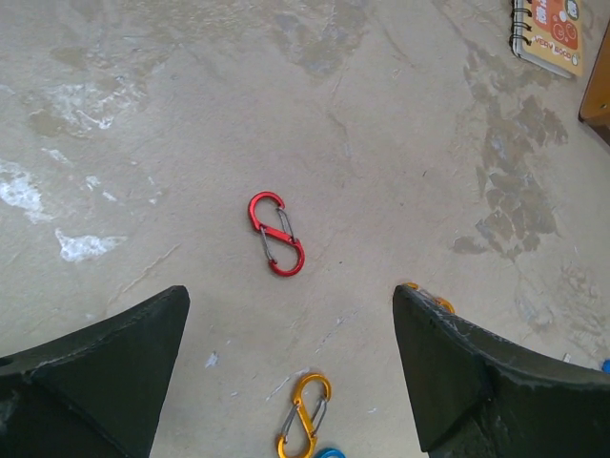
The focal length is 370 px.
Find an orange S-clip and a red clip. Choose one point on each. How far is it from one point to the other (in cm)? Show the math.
Orange S-clip: at (299, 407), depth ≈ 21.3 cm
Red clip: at (284, 236), depth ≈ 21.7 cm
Offset in the image plane ≈ 10.0 cm
Depth offset = 21.7 − 21.3 = 0.4 cm
Straight-line distance = √(offset in the image plane² + depth offset²) = √(10.0² + 0.4²) = 10.0 cm
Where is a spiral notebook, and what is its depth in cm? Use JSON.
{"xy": [547, 26], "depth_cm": 31.5}
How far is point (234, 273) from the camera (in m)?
0.209
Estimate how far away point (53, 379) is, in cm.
6.9
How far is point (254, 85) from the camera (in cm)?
22.3
